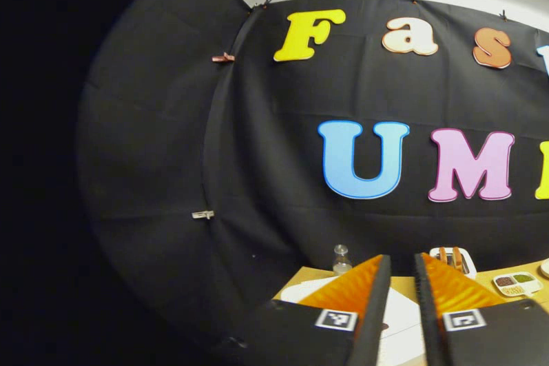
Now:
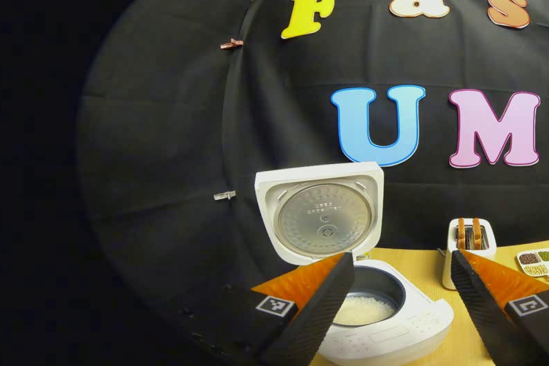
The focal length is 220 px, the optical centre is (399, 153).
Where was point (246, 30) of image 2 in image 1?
[239, 45]
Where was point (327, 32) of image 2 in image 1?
[320, 60]
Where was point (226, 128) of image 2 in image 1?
[209, 146]
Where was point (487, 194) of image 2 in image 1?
[463, 225]
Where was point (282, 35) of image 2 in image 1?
[275, 57]
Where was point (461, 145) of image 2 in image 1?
[439, 181]
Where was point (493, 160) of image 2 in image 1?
[469, 195]
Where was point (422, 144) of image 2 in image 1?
[403, 179]
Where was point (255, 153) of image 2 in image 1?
[237, 174]
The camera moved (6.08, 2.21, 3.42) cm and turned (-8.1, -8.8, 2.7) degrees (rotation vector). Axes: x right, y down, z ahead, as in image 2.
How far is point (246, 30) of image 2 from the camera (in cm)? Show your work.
Match in image 1: (239, 45)
Lens distortion: too large to triangulate
Depth by eye ≈ 69.3 cm
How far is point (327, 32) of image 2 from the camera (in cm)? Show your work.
Match in image 1: (320, 60)
Lens distortion: too large to triangulate
Depth by eye ≈ 70.9 cm
